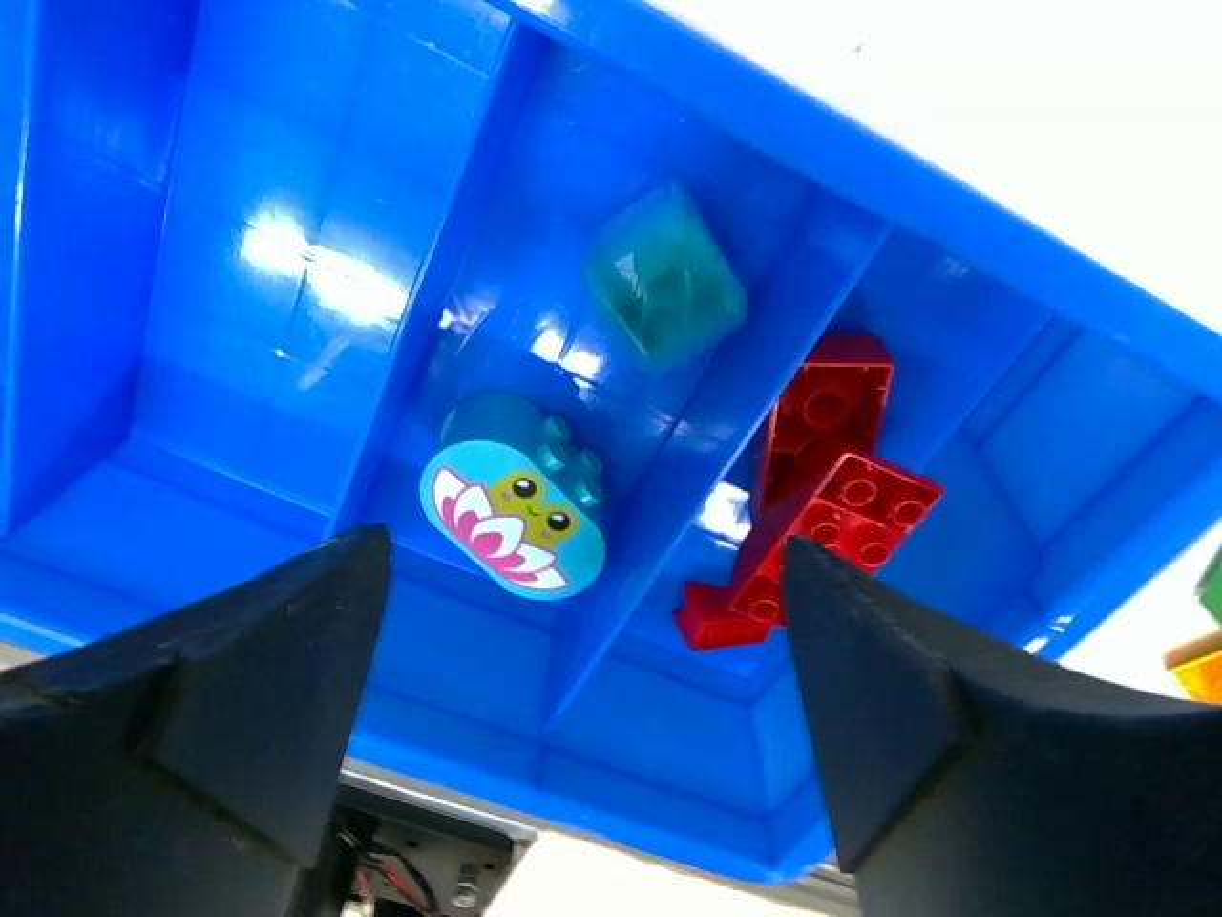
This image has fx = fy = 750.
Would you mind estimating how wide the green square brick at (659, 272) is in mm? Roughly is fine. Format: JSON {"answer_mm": 31}
